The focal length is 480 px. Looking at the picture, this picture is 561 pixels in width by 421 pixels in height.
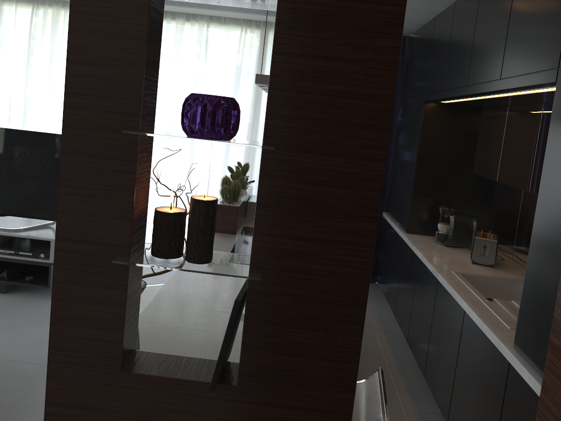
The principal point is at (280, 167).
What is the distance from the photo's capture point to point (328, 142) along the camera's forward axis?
106 cm

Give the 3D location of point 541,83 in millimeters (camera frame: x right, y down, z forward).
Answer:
(1098, -355, 2040)

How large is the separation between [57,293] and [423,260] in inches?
107

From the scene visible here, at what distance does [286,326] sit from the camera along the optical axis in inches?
43.7

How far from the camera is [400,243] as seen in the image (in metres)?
4.21

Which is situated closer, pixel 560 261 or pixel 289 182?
pixel 289 182

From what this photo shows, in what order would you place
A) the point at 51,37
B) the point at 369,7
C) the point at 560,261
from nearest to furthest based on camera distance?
the point at 369,7, the point at 560,261, the point at 51,37

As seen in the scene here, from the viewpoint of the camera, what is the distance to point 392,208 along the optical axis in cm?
470

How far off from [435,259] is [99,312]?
2682 millimetres

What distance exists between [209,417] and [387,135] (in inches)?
30.5

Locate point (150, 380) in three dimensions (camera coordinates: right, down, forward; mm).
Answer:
(-305, 500, 1135)

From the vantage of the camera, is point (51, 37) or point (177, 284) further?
point (51, 37)

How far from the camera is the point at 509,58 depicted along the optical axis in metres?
2.38

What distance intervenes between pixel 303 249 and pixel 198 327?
99cm

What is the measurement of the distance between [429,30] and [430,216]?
5.11 feet

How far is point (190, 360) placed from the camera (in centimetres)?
122

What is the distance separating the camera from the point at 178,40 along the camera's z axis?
196 inches

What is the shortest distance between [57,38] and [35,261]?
8.32 feet

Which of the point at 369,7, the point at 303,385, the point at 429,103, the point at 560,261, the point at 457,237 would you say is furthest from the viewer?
the point at 429,103

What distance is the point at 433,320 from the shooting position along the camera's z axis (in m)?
3.10

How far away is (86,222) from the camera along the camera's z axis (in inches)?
43.4

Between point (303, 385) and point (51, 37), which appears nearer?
point (303, 385)

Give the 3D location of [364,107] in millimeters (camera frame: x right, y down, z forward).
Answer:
(183, -131, 1053)
